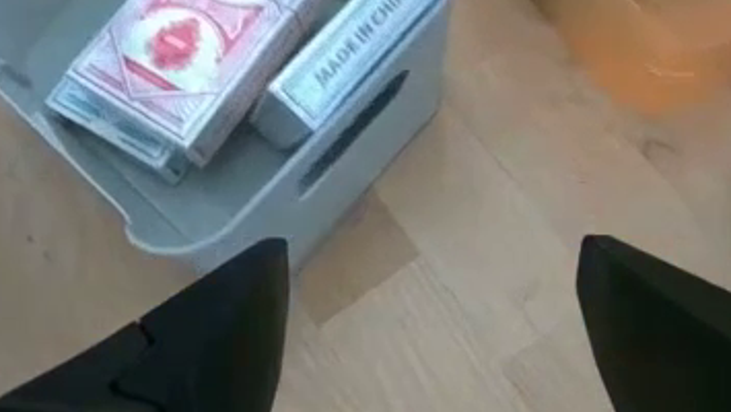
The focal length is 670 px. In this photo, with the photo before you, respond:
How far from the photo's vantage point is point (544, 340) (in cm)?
23.9

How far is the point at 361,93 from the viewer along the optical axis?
192 mm

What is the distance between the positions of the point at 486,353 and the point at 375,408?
4.4cm

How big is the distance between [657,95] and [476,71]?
0.073m

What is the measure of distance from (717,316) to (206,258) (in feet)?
0.473

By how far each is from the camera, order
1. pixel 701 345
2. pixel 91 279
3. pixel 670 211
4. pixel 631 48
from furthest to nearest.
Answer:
pixel 91 279 → pixel 670 211 → pixel 631 48 → pixel 701 345

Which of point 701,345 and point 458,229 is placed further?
point 458,229

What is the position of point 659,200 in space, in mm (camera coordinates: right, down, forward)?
(110, -2, 249)

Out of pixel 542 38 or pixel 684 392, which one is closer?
pixel 684 392

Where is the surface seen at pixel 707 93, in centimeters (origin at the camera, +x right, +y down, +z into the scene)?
(13.3, -4.4, 25.5)

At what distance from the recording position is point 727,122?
0.256m

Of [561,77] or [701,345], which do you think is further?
[561,77]

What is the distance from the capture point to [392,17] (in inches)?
7.65

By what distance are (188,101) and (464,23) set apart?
12.5 centimetres

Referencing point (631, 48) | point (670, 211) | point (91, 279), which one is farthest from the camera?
point (91, 279)

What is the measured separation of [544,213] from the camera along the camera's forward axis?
0.254m

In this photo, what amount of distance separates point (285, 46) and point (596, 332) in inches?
7.62

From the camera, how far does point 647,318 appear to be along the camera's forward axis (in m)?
0.084

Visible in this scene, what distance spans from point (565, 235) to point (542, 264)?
0.014 meters

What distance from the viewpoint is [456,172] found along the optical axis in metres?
0.265

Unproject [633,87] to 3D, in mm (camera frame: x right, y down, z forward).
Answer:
(101, -45, 248)

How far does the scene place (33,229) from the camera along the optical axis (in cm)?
28.4

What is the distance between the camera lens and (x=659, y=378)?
0.270 feet
